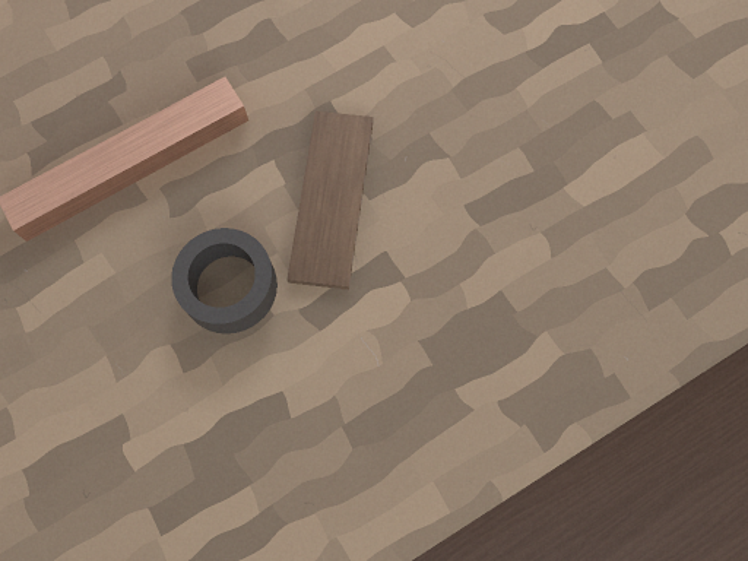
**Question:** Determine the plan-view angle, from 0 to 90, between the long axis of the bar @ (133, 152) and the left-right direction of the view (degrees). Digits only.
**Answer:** 31

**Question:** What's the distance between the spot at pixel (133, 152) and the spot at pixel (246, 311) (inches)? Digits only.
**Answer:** 4.1

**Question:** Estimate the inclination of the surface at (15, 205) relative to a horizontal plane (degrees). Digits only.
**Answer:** 0

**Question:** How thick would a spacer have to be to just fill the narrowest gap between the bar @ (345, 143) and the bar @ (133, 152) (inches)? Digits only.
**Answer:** 1.4

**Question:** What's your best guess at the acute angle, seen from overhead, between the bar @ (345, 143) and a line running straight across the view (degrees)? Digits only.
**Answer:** 83

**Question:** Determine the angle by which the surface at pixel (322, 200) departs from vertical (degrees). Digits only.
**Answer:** 90

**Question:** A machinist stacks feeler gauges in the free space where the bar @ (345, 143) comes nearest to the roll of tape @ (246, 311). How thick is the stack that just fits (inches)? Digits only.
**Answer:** 0.2

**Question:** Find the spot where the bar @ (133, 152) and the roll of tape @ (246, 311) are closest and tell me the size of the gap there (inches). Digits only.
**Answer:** 2.0

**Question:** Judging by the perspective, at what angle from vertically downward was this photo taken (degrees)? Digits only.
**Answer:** 18

